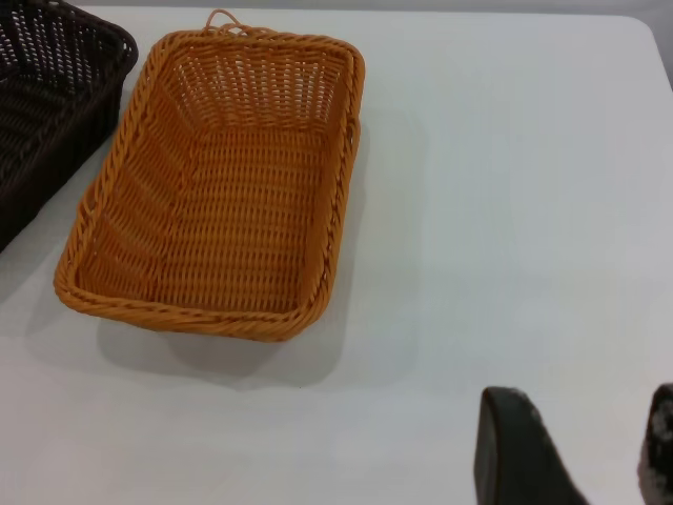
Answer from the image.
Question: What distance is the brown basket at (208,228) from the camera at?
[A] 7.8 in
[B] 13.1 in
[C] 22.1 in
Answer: C

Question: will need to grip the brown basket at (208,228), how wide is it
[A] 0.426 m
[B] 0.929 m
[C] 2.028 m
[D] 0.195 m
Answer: D

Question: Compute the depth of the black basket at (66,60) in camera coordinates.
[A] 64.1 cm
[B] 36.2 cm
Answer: A

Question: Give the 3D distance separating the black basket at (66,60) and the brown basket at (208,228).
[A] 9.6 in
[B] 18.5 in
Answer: A

